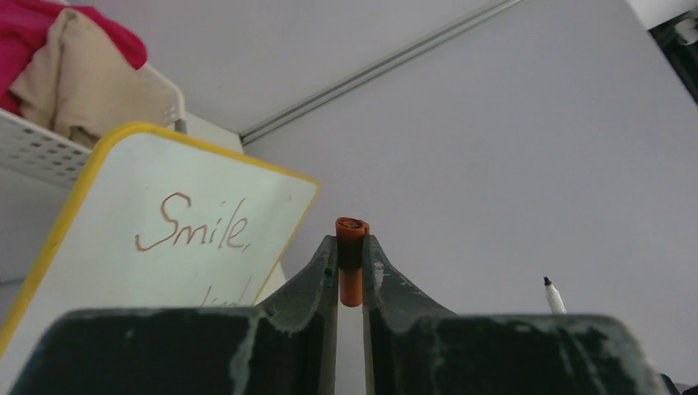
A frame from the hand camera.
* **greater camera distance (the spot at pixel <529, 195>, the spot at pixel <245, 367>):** spot at pixel <529, 195>
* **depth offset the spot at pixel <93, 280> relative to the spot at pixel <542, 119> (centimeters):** -52.8
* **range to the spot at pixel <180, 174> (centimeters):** 26.4
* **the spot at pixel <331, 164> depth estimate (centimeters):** 89.9
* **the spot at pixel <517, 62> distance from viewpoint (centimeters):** 79.7
